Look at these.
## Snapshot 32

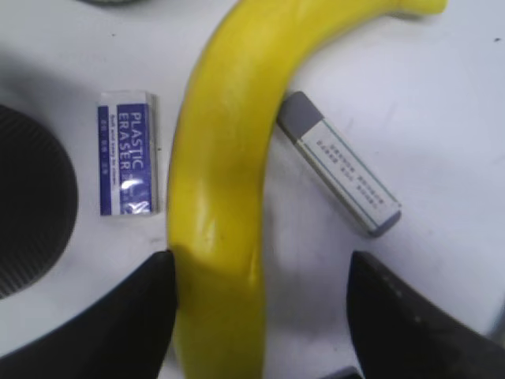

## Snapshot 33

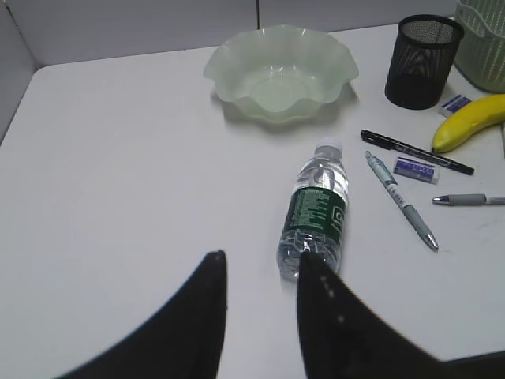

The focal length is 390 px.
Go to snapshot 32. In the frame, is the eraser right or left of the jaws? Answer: left
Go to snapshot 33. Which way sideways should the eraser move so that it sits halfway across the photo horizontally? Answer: left
